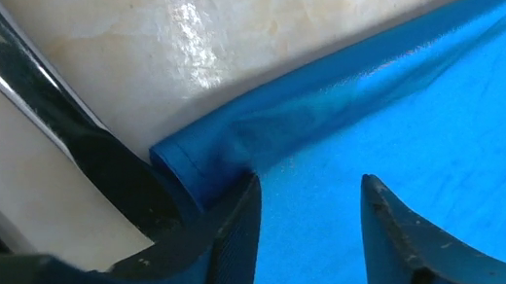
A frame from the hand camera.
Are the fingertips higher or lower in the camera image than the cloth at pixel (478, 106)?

Lower.

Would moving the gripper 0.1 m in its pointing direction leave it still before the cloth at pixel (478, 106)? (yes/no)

No.

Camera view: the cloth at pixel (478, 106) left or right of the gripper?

Right.

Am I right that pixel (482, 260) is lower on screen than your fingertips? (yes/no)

Yes.

